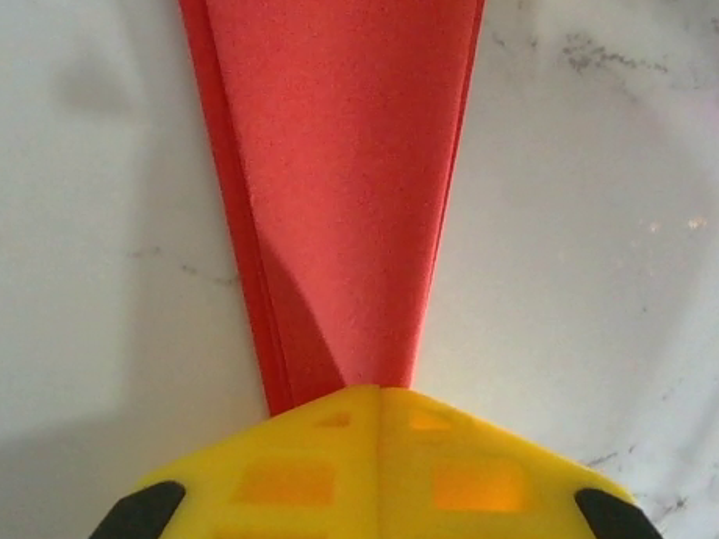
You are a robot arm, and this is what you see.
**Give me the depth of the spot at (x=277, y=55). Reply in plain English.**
The spot at (x=277, y=55) has a depth from the camera of 2.9 in.

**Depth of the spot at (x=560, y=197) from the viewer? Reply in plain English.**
The z-distance from the camera to the spot at (x=560, y=197) is 4.3 in.

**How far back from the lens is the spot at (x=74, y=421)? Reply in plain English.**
The depth of the spot at (x=74, y=421) is 2.9 in.

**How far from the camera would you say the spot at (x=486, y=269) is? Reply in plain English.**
The spot at (x=486, y=269) lies at roughly 4.1 in from the camera.

